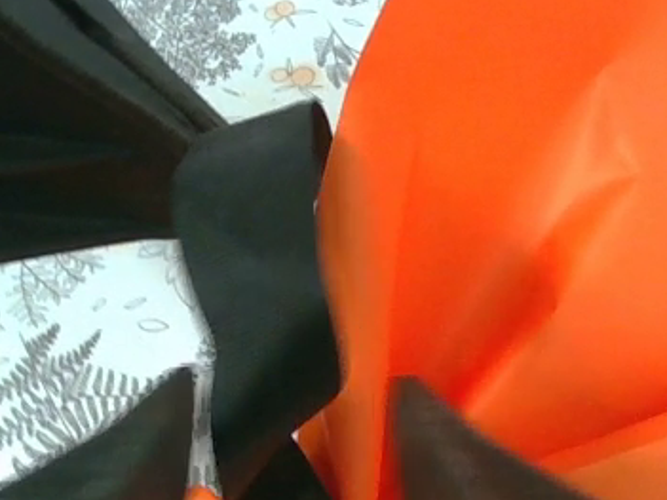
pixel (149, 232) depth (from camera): 17.1 cm.
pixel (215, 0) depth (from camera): 38.1 cm.
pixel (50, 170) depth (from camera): 15.6 cm.
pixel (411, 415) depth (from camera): 12.5 cm.
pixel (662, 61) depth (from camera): 18.5 cm.
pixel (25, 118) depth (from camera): 14.5 cm.
